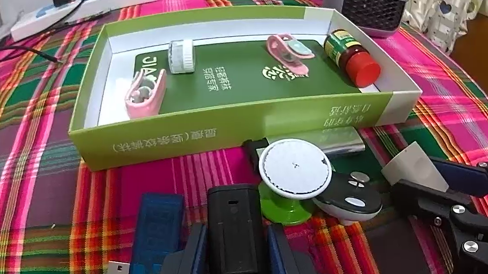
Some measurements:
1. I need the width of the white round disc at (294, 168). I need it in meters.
~0.034 meters
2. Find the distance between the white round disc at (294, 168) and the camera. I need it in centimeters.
~11.8 centimeters
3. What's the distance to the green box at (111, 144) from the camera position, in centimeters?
~13.4 centimeters
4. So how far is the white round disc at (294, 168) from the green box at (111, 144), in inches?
~3.8 inches
